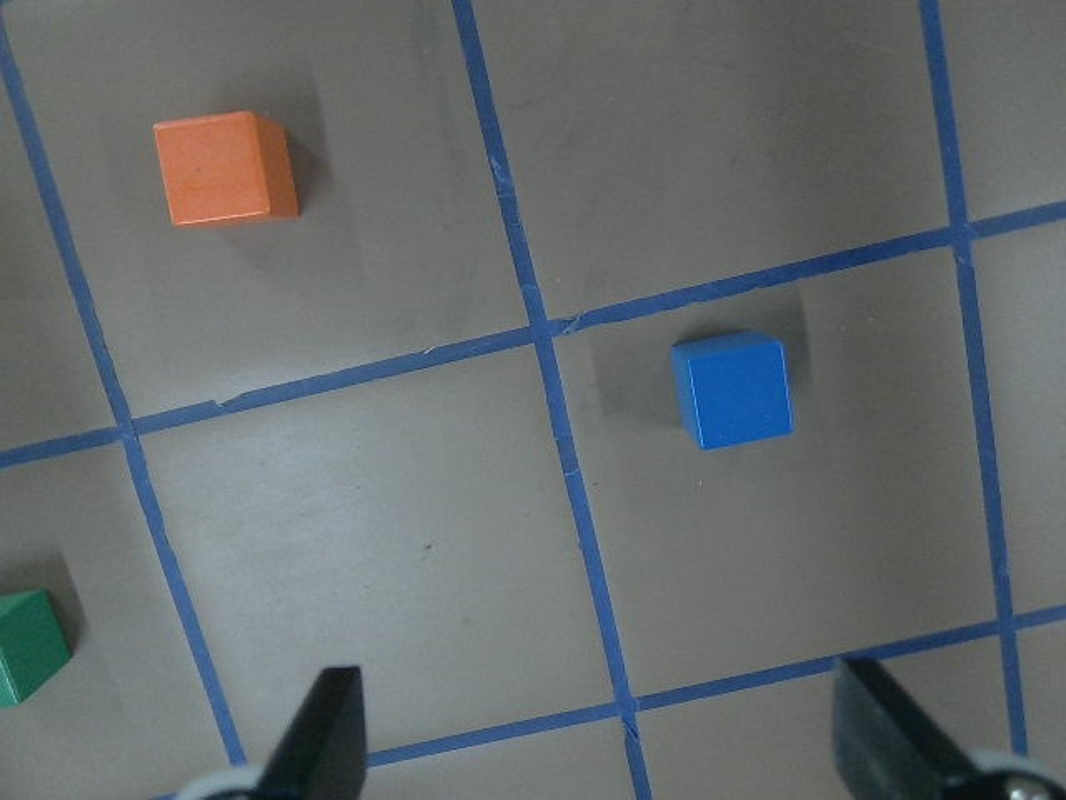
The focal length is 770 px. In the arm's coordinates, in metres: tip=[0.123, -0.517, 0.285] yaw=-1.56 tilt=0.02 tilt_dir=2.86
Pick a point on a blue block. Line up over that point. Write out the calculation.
Blue block: pixel (730, 375)
Going straight down, the gripper lands at: (560, 436)
Gap right in the picture: about 0.084 m
Gap up in the picture: about 0.039 m
Picture right, in the arm's axes = (cos(yaw), sin(yaw)) = (cos(-1.56), sin(-1.56)) = (0.011, -1.000)
Picture up, in the arm's axes = (-sin(yaw), cos(yaw)) = (1.000, 0.011)
Move = gap right * picture right + gap up * picture up = 0.084 * (0.011, -1.000) + 0.039 * (1.000, 0.011) = (0.040, -0.084) m
Target = tip + move = (0.123, -0.517) + (0.040, -0.084) = (0.163, -0.601) m
Distance to move = sqrt(0.040^2 + (-0.084)^2) = 0.093 m
Lined up before the move (within 0.02 m)? 0.093 >= 0.02, so no
